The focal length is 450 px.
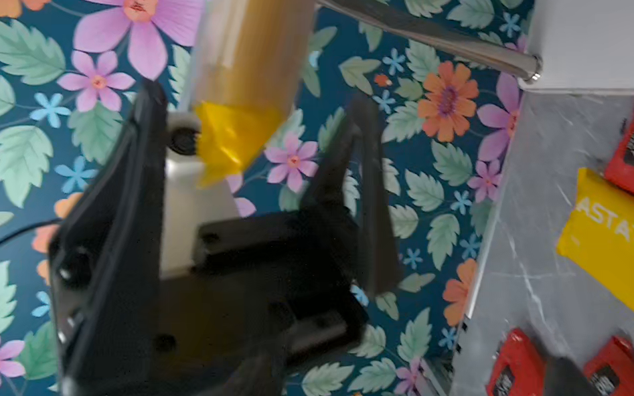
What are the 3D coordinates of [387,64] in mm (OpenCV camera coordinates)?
(95, -166, 569)

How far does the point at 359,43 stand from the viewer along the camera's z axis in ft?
1.82

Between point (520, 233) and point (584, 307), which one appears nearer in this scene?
point (584, 307)

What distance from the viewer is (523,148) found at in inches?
20.75

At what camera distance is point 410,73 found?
0.58m

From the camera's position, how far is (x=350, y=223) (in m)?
0.20

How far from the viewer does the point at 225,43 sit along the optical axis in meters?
0.14

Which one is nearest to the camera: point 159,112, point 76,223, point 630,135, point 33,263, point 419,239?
point 159,112

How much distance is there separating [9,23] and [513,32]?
0.59 m

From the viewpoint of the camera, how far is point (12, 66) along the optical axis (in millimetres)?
494

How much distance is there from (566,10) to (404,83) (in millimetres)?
228

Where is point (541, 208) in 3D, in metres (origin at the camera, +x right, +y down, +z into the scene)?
(0.257, 0.012, 0.484)

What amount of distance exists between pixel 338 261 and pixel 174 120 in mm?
90

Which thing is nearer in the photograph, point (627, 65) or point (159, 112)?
point (159, 112)

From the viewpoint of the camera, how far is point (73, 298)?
0.551 ft

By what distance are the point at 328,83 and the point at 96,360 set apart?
456mm

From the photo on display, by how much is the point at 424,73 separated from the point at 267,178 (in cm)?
24.2

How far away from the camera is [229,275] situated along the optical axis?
198 mm

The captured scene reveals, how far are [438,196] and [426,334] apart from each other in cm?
19.7

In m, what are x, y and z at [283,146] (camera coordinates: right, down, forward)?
(-0.036, -0.063, 0.573)

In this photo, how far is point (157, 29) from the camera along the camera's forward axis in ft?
1.66

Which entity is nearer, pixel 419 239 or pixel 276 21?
pixel 276 21

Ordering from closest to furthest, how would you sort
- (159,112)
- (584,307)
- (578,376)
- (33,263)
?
(578,376), (159,112), (584,307), (33,263)
